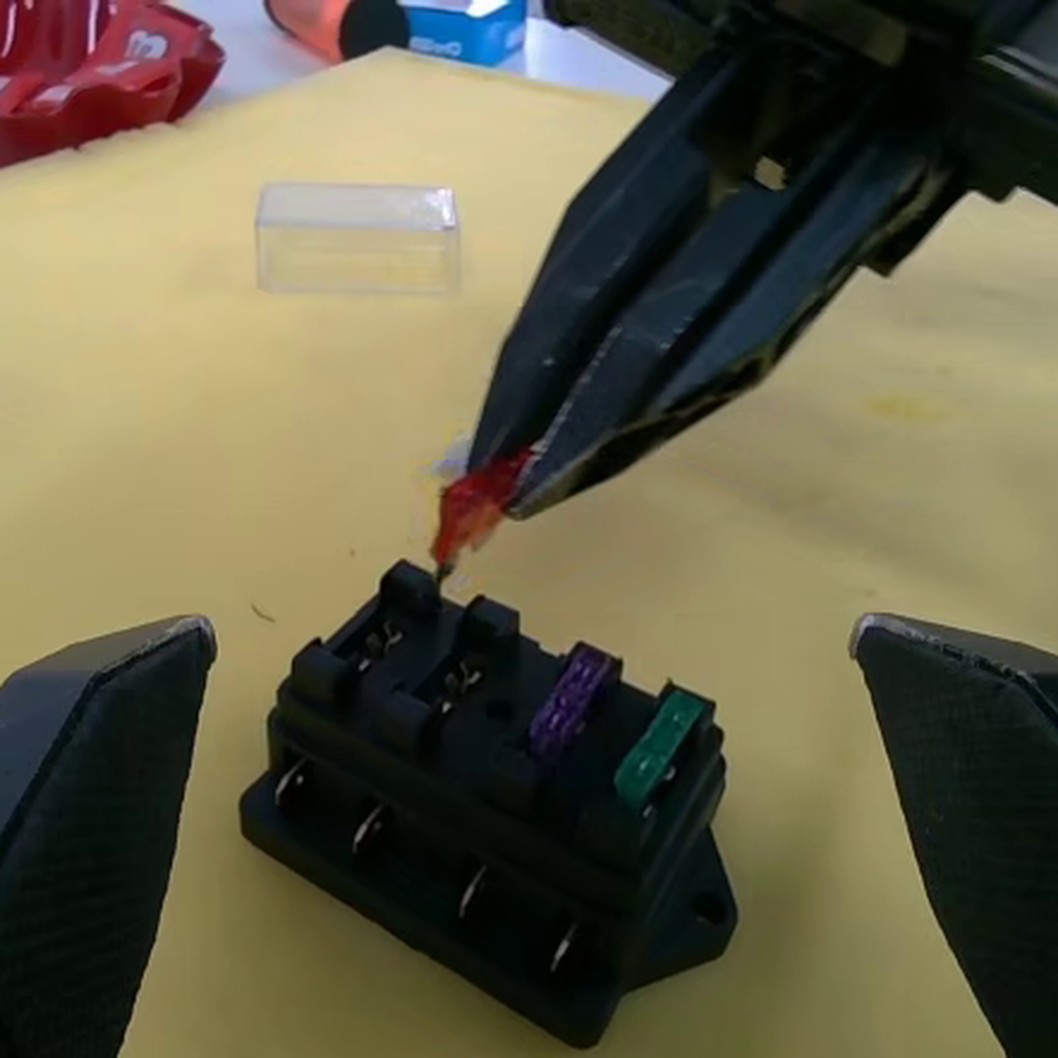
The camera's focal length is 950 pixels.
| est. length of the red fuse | 0.8 inches |
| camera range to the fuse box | 5.1 inches |
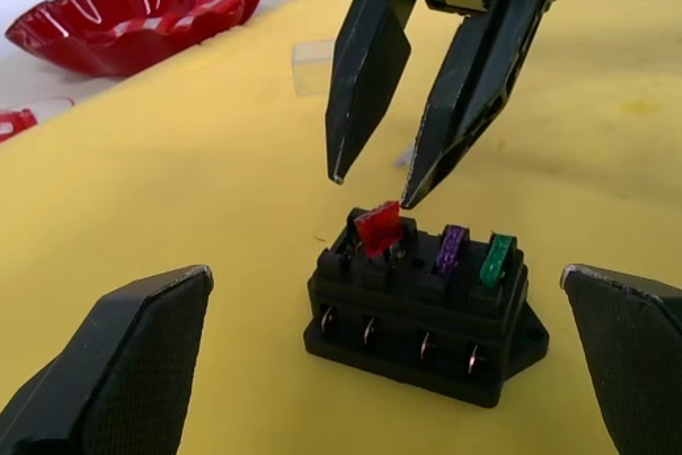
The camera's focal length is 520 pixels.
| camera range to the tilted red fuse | 6.5 inches |
